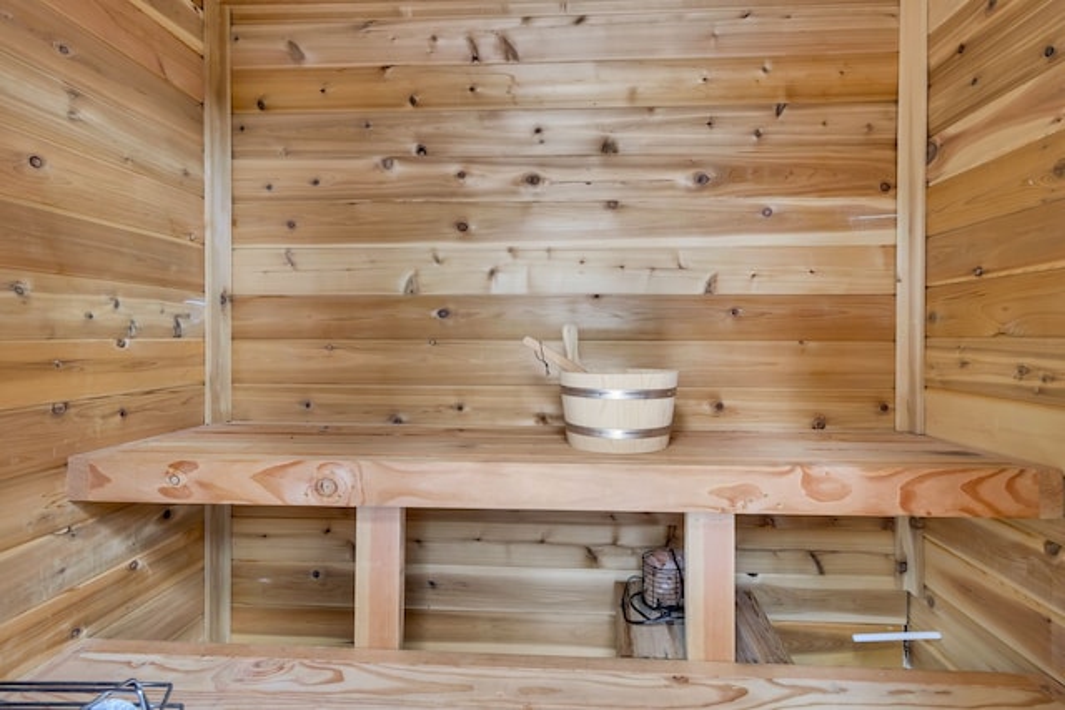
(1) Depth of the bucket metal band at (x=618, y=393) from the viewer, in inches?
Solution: Roughly 56.4 inches from the viewpoint.
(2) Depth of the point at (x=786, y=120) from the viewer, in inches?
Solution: Roughly 70.6 inches from the viewpoint.
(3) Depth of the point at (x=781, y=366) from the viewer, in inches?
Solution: Roughly 71.0 inches from the viewpoint.
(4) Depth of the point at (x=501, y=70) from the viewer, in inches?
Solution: Roughly 72.0 inches from the viewpoint.
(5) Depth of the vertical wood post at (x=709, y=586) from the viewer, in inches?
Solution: Roughly 54.6 inches from the viewpoint.
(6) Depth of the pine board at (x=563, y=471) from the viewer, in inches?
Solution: Roughly 53.3 inches from the viewpoint.
